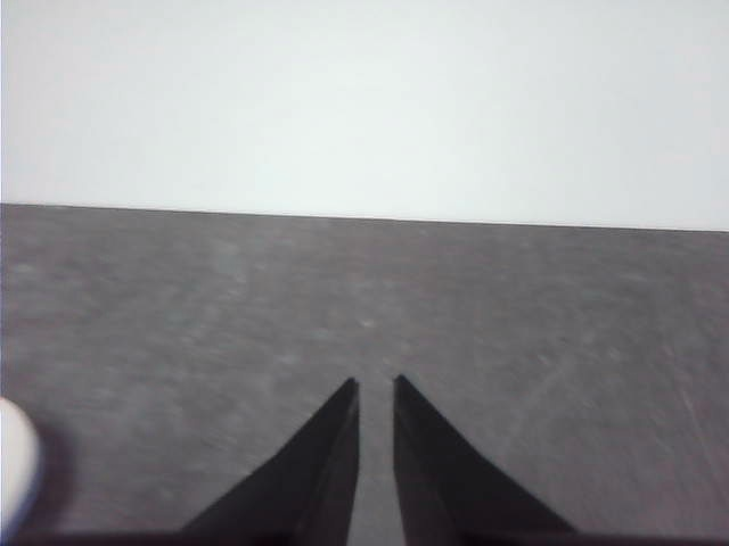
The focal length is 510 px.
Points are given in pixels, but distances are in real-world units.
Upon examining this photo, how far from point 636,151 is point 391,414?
51.8 centimetres

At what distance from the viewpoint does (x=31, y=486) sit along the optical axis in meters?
0.313

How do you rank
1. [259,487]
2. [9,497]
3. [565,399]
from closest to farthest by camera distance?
[259,487] → [9,497] → [565,399]

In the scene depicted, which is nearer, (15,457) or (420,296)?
(15,457)

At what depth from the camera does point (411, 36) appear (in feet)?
2.115

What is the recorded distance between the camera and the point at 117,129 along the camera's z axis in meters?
0.729

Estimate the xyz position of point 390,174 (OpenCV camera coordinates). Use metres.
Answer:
(0.023, -0.137, 0.725)

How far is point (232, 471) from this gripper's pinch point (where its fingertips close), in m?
0.261

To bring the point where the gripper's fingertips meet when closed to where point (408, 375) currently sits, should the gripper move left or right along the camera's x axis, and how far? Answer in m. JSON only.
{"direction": "right", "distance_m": 0.029}

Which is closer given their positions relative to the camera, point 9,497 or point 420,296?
point 9,497

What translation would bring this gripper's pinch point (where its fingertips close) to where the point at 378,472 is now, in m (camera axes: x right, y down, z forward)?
(0.002, 0.106, 0.223)

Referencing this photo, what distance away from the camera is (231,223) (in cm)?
73.2

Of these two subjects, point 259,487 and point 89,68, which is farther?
point 89,68

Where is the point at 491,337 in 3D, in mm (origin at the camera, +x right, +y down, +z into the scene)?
(113, 63, 492)

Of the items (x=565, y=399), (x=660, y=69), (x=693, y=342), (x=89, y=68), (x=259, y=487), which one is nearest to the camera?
(x=259, y=487)

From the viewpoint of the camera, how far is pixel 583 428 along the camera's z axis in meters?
0.387

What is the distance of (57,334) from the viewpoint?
1.575ft

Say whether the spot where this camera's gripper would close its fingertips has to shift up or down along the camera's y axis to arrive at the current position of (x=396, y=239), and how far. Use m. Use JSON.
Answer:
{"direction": "up", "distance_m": 0.073}

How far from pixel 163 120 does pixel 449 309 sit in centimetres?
48.4

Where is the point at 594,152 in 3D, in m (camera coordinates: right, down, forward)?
(0.295, -0.159, 0.690)

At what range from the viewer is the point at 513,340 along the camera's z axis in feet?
1.596

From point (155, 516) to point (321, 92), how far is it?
540 mm

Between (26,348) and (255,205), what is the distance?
1.220 ft

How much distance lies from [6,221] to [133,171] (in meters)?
0.183

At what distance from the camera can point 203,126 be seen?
2.351 feet

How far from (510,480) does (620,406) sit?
1.250 ft

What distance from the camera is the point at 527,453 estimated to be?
0.364 metres
